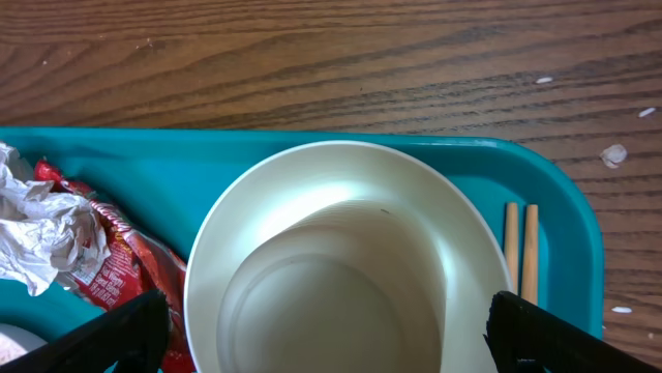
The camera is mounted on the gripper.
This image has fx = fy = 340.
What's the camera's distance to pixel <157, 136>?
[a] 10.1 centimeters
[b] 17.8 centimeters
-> b
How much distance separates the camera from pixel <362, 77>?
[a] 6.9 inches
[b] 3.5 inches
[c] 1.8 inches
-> a
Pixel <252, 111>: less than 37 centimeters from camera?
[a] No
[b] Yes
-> b
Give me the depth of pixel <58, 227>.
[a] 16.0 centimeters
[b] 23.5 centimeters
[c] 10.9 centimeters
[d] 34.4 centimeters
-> a
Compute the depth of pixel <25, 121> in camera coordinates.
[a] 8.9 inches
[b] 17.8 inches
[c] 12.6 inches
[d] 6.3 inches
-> a
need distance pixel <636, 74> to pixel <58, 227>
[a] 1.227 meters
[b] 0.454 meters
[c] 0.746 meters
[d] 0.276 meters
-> d
